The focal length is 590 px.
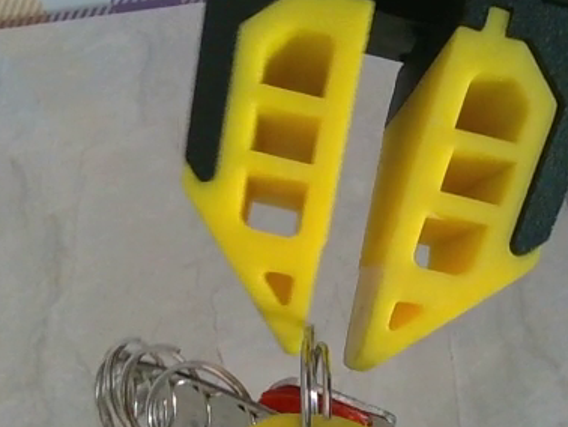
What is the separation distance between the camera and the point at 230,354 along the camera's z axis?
372mm

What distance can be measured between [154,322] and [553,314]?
0.256m

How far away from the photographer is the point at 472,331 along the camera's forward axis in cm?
35.2

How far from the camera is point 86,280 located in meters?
0.434

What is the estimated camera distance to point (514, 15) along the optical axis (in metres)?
0.092

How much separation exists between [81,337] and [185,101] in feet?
0.815

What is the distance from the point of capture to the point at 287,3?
9.3 cm

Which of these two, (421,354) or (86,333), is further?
(86,333)

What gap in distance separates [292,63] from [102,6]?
721 millimetres

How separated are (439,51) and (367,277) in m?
0.044

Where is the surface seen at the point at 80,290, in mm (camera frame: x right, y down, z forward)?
(-147, 56, 429)

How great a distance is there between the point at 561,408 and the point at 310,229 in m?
0.280

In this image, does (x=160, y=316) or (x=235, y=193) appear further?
(x=160, y=316)

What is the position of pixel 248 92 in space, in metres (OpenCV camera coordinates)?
(-0.006, -0.019, 0.095)

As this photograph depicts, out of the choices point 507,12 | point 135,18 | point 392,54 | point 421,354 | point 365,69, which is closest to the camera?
point 507,12

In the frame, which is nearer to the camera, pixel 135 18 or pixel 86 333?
pixel 86 333

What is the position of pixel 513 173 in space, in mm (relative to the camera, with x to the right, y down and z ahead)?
(38, -7, 96)

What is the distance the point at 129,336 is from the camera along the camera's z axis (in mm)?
394

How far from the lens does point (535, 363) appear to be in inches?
13.09

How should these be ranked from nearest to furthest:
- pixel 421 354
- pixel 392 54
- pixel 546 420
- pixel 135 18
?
pixel 392 54 → pixel 546 420 → pixel 421 354 → pixel 135 18

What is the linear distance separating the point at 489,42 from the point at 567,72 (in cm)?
1.4

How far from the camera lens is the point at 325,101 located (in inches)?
3.72

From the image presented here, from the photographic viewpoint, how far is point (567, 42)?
9.2 cm
